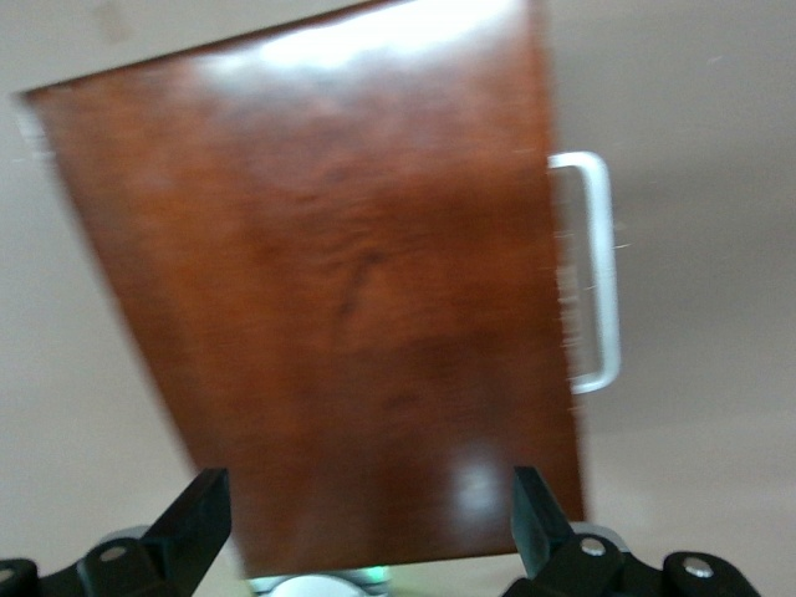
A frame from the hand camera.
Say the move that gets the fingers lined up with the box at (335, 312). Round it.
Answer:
left: 1 in, up: 2 in
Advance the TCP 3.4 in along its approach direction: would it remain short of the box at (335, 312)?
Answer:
yes
